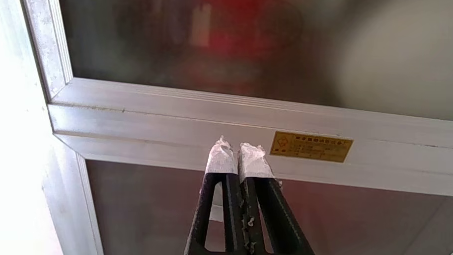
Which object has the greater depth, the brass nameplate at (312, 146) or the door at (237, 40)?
That's the brass nameplate.
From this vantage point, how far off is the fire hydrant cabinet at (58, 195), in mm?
Maybe 450 mm.
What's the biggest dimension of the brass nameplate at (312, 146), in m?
around 0.090 m
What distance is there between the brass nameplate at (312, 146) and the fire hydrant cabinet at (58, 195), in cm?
Somewhere around 34.8 cm.
